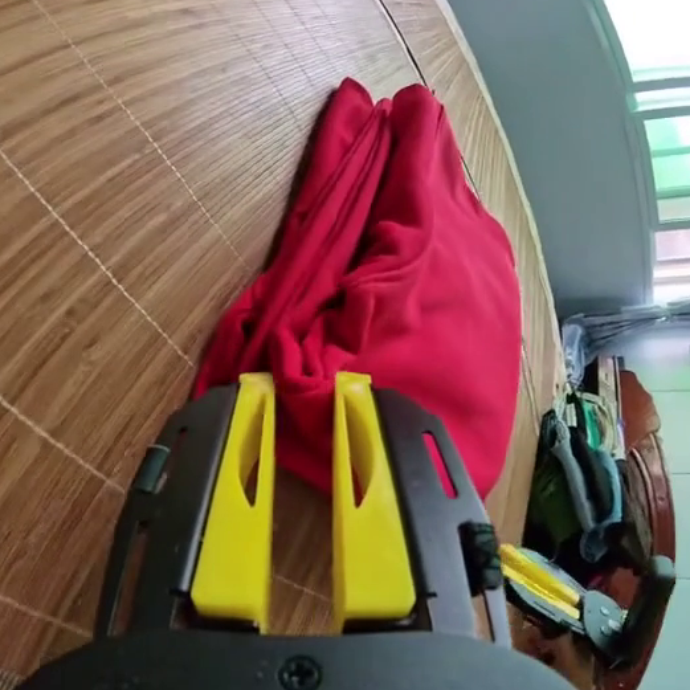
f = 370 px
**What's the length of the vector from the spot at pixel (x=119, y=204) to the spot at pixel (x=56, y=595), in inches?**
6

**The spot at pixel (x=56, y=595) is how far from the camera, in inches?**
3

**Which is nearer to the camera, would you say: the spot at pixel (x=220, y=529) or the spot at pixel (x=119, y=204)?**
spot at pixel (x=220, y=529)

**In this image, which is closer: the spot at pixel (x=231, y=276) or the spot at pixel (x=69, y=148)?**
spot at pixel (x=69, y=148)

